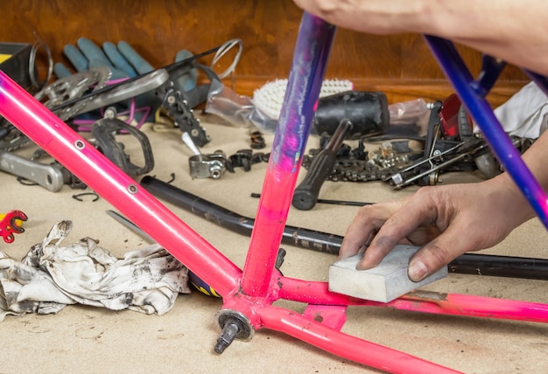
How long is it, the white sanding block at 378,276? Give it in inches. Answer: Estimated 4 in.
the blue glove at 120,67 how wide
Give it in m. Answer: roughly 0.11 m
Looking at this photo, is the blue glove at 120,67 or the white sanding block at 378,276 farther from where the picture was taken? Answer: My answer is the blue glove.
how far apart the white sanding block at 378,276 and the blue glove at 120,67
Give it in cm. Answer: About 83 cm apart.
